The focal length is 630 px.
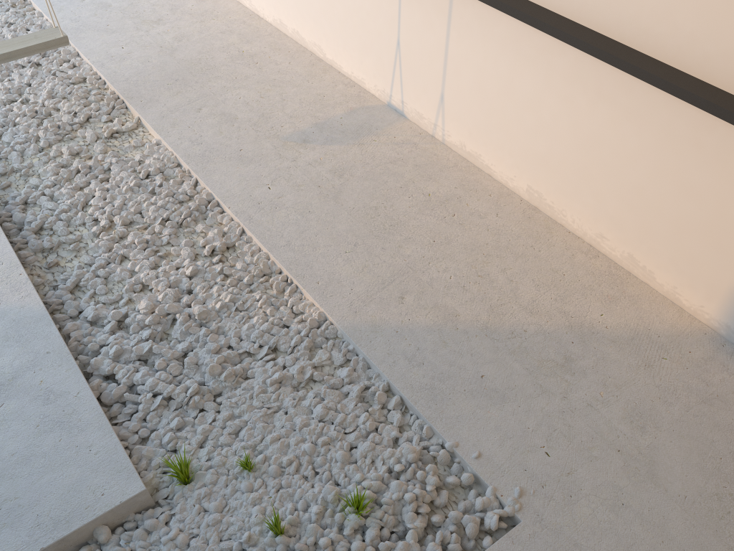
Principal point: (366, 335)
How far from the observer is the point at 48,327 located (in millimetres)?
2235

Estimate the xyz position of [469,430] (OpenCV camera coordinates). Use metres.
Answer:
(0.33, 0.30, 2.02)

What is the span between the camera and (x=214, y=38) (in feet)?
12.5

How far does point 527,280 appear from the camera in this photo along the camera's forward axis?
8.07ft

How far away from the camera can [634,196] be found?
2.31 metres

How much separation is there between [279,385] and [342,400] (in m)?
0.23

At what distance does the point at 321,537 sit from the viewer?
5.88ft

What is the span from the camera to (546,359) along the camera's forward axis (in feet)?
7.25

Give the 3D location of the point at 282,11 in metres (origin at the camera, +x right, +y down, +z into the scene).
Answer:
(-0.50, -1.91, 3.73)

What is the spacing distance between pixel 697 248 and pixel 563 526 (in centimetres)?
110

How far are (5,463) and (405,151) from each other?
211 cm

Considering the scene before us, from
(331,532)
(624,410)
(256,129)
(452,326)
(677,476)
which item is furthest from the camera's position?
(256,129)

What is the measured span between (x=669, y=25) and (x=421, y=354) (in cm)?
127

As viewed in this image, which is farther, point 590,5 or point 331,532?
point 590,5

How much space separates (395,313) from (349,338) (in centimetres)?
21

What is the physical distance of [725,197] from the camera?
202 centimetres

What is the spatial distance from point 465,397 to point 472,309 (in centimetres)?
40

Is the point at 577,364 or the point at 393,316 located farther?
the point at 393,316

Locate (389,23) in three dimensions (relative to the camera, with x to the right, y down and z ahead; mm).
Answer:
(106, -1470, 2984)

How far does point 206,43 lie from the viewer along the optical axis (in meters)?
3.76

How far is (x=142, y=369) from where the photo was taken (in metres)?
2.19

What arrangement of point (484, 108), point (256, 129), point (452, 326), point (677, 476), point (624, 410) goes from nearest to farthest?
1. point (677, 476)
2. point (624, 410)
3. point (452, 326)
4. point (484, 108)
5. point (256, 129)
